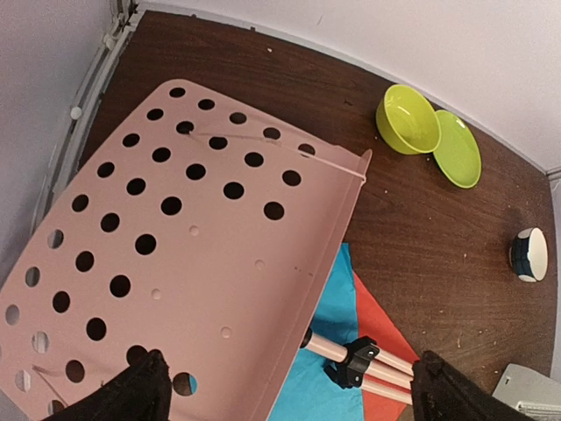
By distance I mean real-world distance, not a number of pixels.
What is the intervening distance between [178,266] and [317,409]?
0.808 ft

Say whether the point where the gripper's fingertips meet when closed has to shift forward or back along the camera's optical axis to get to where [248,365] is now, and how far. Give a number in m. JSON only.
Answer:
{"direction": "forward", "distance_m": 0.117}

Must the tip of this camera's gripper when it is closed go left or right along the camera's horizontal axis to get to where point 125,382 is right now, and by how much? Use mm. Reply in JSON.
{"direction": "left", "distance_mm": 48}

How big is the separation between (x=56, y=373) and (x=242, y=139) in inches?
11.40

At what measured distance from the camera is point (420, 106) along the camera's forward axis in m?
0.417

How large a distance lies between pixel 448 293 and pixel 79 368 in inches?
19.39

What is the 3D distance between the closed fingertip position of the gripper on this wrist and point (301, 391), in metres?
0.266

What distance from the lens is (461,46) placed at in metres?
0.382

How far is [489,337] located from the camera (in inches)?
17.54

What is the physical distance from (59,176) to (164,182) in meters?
0.152

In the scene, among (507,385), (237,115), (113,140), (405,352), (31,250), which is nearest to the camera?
(31,250)

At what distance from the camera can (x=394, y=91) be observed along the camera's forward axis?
401 mm

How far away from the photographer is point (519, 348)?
0.482 metres

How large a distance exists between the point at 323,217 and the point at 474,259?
14.08 inches

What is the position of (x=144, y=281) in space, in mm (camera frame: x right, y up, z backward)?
(-119, -52, -222)

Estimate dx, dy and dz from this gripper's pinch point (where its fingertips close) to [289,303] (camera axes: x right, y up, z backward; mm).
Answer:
(0, -17, -147)

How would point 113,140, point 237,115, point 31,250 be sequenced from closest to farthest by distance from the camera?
point 31,250 → point 113,140 → point 237,115

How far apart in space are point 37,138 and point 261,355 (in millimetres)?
326

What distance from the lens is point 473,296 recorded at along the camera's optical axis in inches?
17.43

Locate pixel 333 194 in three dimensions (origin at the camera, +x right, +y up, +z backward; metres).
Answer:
(0.046, 0.026, -0.296)

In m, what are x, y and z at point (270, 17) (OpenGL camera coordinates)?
(-0.028, 0.316, -0.387)

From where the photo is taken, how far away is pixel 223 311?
0.225m

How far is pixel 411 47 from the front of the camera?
0.412 meters

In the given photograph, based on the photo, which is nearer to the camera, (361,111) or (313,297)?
(313,297)

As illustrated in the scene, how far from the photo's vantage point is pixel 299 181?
11.60 inches

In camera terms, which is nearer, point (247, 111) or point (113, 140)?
point (113, 140)

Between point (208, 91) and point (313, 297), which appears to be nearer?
point (313, 297)
